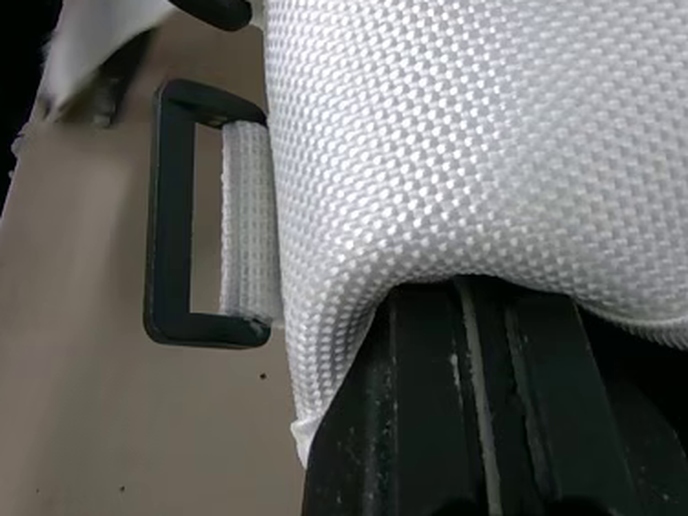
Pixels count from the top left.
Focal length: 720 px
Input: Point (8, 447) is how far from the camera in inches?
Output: 7
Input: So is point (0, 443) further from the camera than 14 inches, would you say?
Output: No
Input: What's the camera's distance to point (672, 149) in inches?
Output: 3
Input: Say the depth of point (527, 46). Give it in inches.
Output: 3
